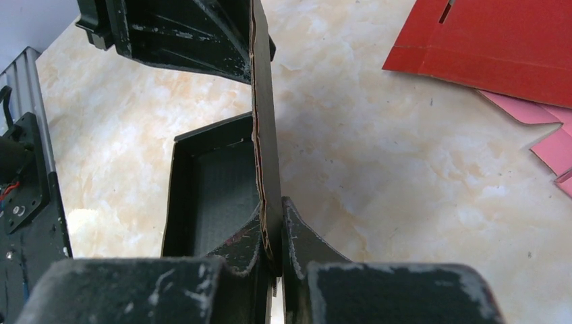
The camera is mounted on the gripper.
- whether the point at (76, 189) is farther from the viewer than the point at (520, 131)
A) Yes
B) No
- A) Yes
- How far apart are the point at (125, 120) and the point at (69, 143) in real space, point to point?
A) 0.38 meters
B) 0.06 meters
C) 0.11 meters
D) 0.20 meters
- C) 0.11 meters
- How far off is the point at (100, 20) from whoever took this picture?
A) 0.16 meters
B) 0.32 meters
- A) 0.16 meters
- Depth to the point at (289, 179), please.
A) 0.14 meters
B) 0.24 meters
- B) 0.24 meters
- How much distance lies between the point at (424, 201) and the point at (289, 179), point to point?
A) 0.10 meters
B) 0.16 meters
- A) 0.10 meters
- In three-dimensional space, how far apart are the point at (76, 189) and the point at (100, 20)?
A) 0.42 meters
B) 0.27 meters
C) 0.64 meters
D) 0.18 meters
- B) 0.27 meters
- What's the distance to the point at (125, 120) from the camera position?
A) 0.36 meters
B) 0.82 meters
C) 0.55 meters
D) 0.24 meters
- A) 0.36 meters
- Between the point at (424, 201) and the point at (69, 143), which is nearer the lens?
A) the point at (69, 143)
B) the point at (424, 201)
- B) the point at (424, 201)
